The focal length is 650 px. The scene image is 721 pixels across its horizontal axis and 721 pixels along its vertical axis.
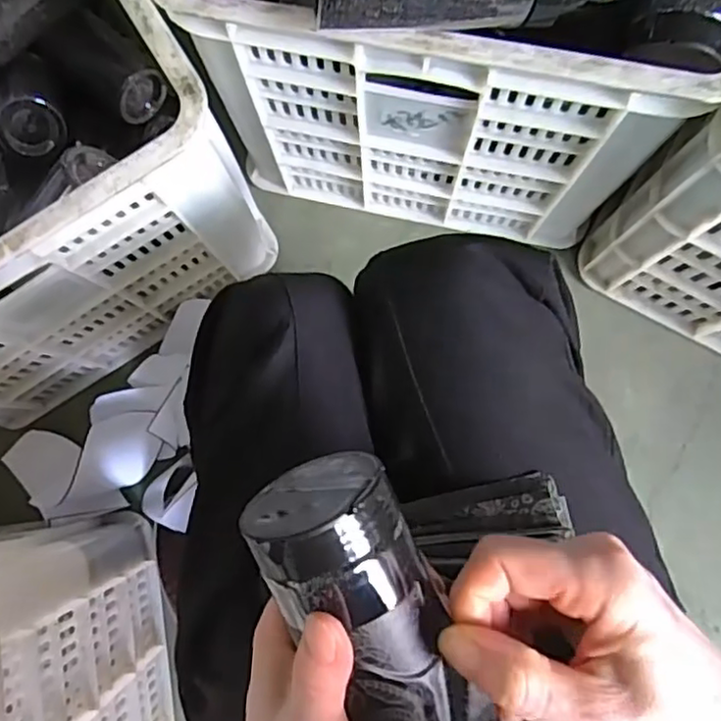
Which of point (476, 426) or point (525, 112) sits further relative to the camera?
point (525, 112)

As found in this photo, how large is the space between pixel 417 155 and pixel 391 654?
488 millimetres

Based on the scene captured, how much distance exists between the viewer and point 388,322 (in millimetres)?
436

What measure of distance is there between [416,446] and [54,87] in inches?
21.04

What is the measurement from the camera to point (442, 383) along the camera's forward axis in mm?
419

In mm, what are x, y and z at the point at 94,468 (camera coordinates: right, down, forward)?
(-295, 120, 702)

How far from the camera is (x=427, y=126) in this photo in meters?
0.566

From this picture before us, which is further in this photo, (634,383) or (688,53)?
(634,383)

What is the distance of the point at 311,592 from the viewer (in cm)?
26.3

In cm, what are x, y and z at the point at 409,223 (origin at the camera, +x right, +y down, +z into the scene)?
(5.7, -16.4, 78.7)

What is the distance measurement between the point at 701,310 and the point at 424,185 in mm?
319

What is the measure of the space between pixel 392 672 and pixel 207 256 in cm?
51.1

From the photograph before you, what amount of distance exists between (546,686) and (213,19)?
0.449m

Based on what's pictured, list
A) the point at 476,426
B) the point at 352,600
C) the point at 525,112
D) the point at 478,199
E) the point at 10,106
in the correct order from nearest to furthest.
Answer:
the point at 352,600 → the point at 476,426 → the point at 525,112 → the point at 10,106 → the point at 478,199

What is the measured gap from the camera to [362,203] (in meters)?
0.769

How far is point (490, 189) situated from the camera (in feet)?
2.227

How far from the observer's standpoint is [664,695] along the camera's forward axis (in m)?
0.247

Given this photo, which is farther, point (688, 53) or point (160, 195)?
point (160, 195)

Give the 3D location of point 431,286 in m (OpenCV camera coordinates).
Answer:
(0.045, -0.047, 0.425)

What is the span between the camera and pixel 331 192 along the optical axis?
2.544 feet

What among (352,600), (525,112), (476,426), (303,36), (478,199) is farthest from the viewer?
(478,199)

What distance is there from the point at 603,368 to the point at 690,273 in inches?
6.38

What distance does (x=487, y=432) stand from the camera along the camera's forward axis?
410 mm
